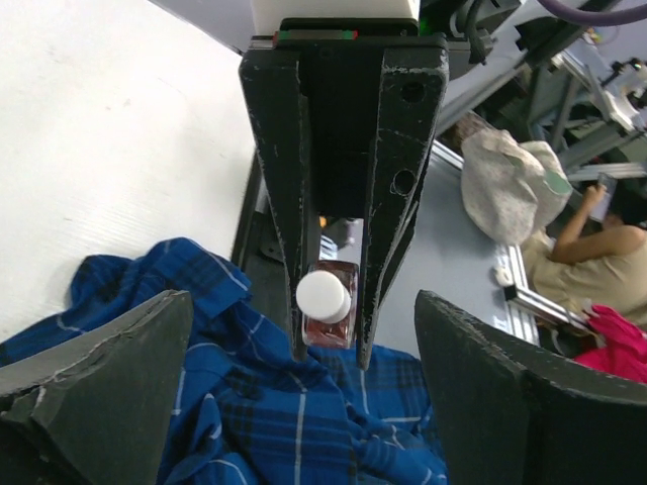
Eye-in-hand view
Question: would sliding the cloth @ (282,421) to the right take it further from the gripper? (Y/N)
Answer: N.

Question: Hey, in this wrist-cam shot, is the bottle down or up from the cloth @ (282,421)?
Answer: up

Question: would the bottle travel farther from the camera or closer to it on its way to the cloth @ (282,421)?
Answer: farther

